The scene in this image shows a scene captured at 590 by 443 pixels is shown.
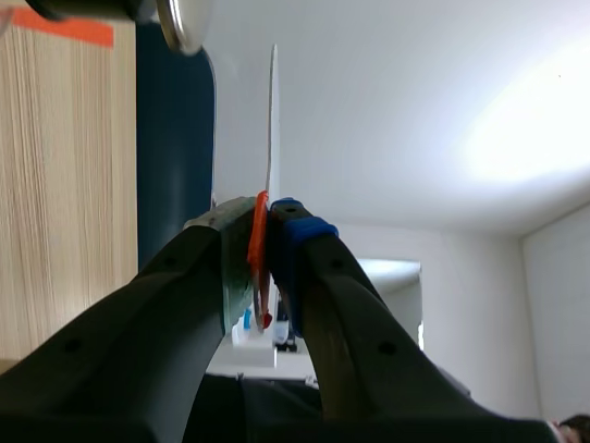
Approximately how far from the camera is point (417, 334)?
280.4cm

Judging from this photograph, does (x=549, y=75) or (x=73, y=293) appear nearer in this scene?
(x=73, y=293)

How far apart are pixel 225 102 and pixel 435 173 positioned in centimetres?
108.8

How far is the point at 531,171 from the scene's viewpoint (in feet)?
6.55

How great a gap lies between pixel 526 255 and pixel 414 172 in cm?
130.4

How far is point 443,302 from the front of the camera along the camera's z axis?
2771 mm

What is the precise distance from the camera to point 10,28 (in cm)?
26.4

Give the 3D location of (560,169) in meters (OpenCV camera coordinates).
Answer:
(1.251, -0.246, 1.952)

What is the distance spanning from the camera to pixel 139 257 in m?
0.58

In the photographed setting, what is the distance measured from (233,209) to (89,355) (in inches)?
2.39

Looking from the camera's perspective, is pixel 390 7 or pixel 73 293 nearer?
pixel 73 293

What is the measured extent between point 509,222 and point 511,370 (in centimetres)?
92.6

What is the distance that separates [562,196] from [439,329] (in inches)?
42.88

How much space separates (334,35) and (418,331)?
213.7 cm

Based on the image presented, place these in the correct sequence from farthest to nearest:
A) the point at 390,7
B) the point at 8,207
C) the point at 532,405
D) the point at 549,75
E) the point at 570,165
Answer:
1. the point at 532,405
2. the point at 570,165
3. the point at 549,75
4. the point at 390,7
5. the point at 8,207

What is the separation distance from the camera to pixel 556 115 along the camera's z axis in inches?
61.65

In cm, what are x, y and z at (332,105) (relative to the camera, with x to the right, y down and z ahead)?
(14.4, -44.8, 161.7)

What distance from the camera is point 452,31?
1.22 m

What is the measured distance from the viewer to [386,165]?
6.765ft

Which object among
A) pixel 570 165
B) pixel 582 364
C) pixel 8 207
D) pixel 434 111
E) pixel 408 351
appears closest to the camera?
pixel 408 351

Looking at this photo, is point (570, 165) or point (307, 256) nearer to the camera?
point (307, 256)

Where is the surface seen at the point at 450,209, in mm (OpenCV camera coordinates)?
(928, -73, 2524)

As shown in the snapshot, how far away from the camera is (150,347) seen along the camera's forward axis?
73 millimetres
